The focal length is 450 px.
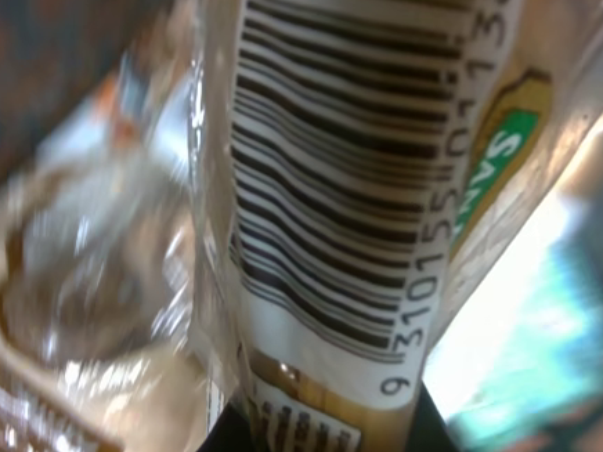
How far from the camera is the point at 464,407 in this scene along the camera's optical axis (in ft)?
0.643

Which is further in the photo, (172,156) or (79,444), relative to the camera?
(79,444)

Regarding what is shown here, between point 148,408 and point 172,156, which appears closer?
point 172,156

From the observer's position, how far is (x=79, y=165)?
0.173 meters

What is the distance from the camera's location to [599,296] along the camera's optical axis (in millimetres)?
187

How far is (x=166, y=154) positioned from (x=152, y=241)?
3.5cm

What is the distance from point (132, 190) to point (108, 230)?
19 millimetres

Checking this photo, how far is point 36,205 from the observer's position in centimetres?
17.6

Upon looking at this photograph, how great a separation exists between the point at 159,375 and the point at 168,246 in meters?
0.055

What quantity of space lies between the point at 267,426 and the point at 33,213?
6.01 inches

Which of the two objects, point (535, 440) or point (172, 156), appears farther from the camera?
point (535, 440)

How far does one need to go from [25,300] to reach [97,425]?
0.061m

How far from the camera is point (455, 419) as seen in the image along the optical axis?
0.646 feet

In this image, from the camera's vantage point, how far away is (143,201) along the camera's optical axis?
0.176 meters

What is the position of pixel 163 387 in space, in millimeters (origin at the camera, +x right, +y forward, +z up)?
(-58, 191, -68)

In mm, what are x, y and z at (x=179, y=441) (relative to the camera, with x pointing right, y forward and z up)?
(-53, 195, -93)

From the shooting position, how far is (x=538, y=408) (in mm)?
193

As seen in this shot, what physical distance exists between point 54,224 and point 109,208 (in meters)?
0.023

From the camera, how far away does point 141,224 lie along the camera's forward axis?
17.8 cm

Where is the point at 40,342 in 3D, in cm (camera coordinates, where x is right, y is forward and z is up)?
(-10.6, 18.7, -4.7)

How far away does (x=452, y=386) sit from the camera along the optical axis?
0.195 meters
